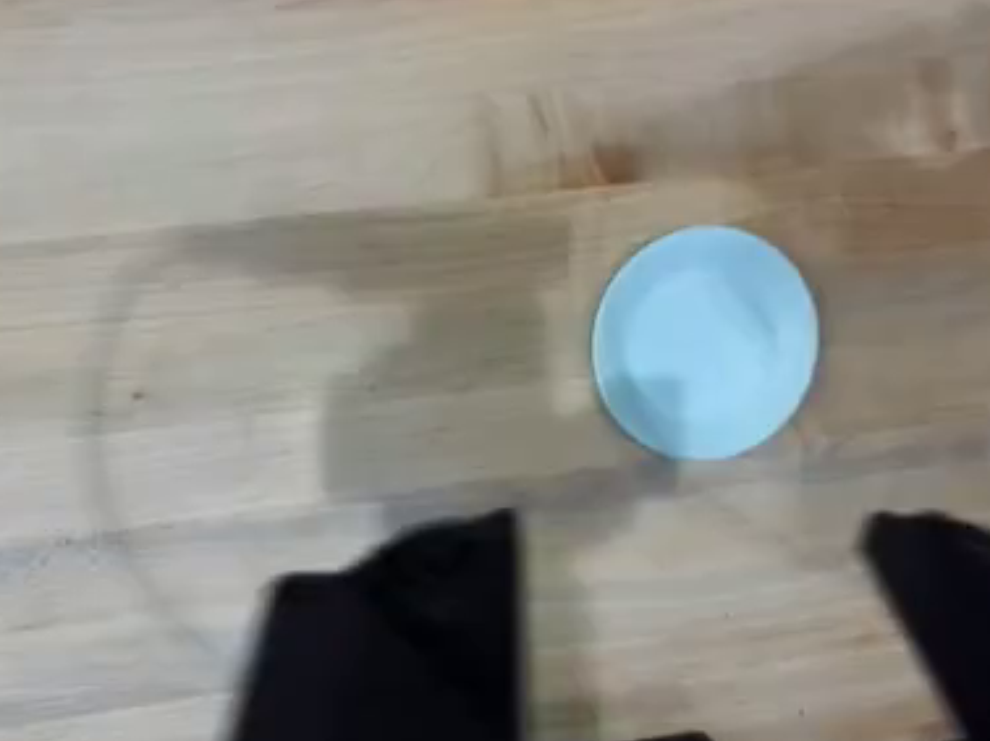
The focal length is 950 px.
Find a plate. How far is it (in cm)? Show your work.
Pixel: (705, 344)
Endpoints: (704, 226), (704, 459)
Span in pixels = 459 - 226 = 233 px
Real span ≈ 11.5 cm
Distance from the camera = focal length × real span / span in pixels = 950 × 11.5 / 233 = 46.9 cm
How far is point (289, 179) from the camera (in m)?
0.446
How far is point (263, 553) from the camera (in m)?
0.473
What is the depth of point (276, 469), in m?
0.467
